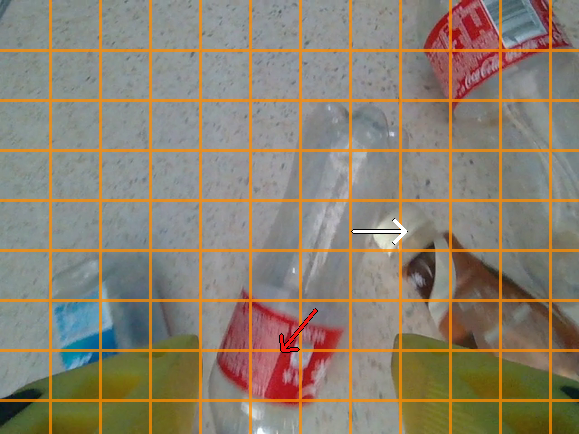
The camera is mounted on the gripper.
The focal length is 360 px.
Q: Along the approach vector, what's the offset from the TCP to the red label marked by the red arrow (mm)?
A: Approximately 63 millimeters.
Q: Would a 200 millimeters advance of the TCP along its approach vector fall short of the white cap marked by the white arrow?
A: No.
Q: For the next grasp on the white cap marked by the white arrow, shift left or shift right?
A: Right.
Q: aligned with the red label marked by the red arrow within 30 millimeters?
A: No.
